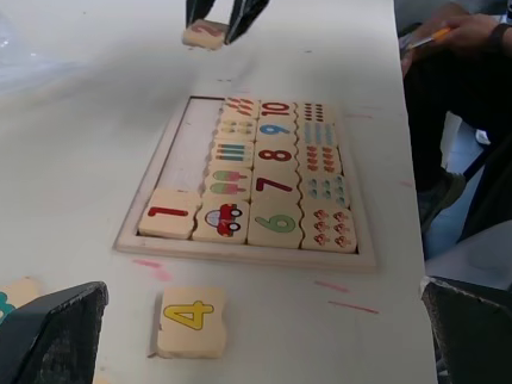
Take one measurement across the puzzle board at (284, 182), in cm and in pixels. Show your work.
True size ≈ 13.2 cm
Opposite edges: (146, 170), (360, 189)
Size in the image = √((360 - 146)² + (189 - 170)²) = 215 px
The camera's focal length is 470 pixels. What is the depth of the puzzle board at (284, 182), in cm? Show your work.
Distance = focal length × true size / size in the image = 470 × 13.2 / 215 = 28.9 cm
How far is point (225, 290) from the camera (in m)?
0.219
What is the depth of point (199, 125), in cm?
34.5
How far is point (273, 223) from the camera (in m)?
0.251
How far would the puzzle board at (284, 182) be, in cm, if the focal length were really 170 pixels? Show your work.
Distance = focal length × true size / size in the image = 170 × 13.2 / 215 = 10.4 cm
